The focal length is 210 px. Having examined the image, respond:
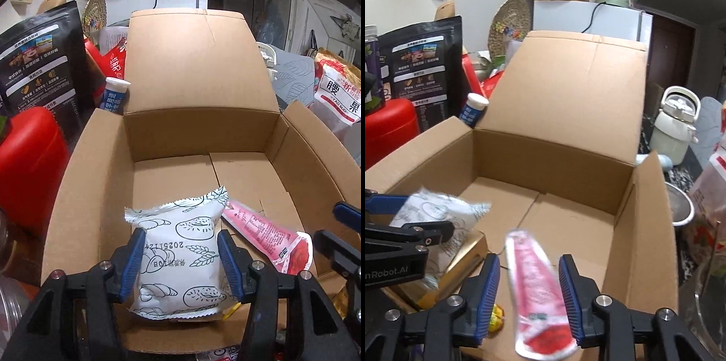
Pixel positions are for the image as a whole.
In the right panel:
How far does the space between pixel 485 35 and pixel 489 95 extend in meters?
0.507

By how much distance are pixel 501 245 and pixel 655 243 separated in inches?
6.87

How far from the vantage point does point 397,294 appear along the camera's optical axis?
0.457 feet

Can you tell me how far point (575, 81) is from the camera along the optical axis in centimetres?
29.8

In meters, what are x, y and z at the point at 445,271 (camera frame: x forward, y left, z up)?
(0.161, 0.088, -0.079)

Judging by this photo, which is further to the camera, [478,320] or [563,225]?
[563,225]

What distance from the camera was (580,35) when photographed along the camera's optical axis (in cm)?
33.4

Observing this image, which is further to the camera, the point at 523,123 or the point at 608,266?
the point at 523,123

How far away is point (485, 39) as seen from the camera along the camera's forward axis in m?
0.649

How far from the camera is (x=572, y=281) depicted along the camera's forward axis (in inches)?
3.49

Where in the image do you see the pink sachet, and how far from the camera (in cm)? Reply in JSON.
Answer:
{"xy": [537, 296], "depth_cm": 18.4}

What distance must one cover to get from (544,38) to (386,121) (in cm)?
30.9

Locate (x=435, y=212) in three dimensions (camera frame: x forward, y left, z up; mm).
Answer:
(164, 94, -26)

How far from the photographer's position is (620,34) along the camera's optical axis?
0.693 metres

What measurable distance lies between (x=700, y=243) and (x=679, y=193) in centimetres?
8.2

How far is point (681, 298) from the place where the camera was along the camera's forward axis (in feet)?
0.359

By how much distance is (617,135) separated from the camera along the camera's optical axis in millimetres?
264

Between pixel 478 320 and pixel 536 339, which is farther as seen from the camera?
pixel 536 339
